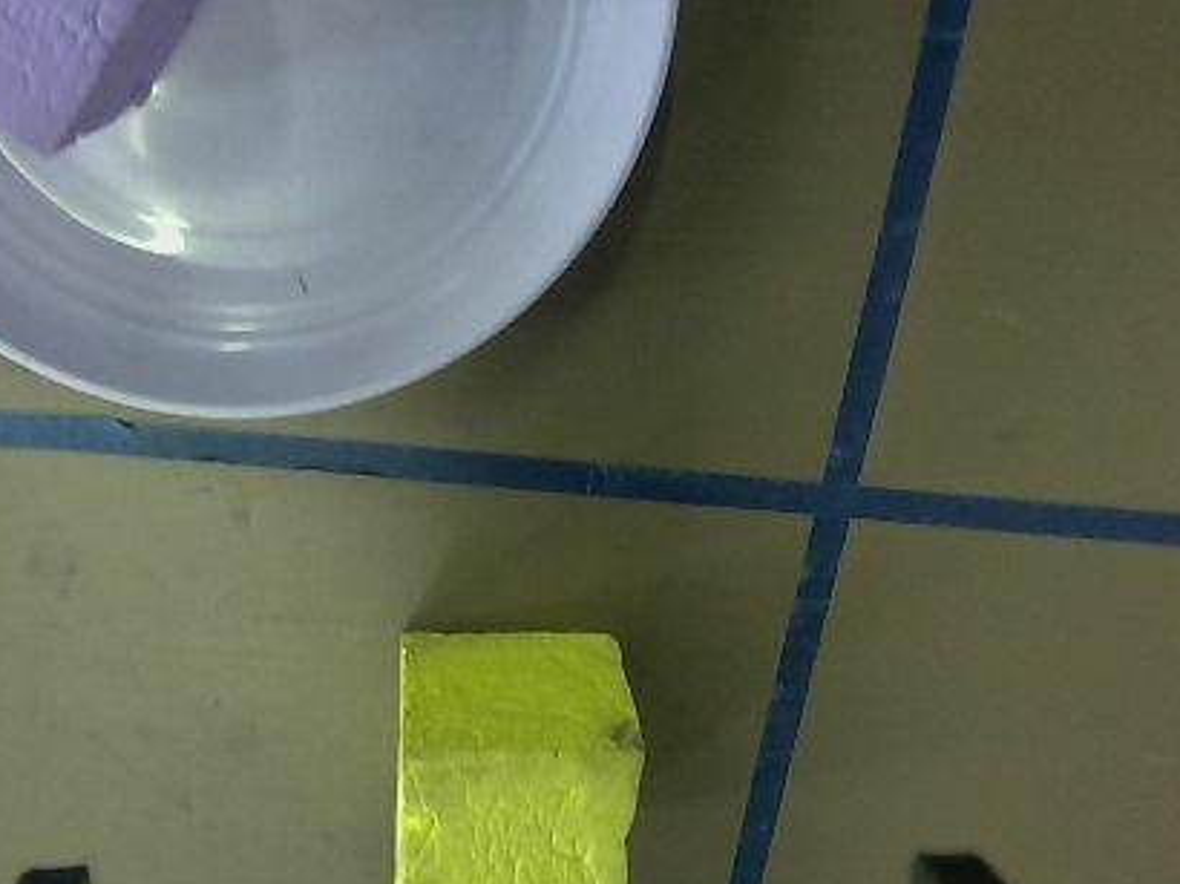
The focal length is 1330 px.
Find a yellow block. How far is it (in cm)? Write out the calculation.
Location: (522, 793)
Edge pixels: (395, 791), (639, 797)
Apparent span = √((639 − 395)² + (797 − 791)²) = 244 px
Physical span ≈ 5.9 cm
Depth = focal length × physical span / apparent span = 1330 × 5.9 / 244 = 32.2 cm
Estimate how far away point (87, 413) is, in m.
0.35
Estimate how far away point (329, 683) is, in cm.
37.7
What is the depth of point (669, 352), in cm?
34.3
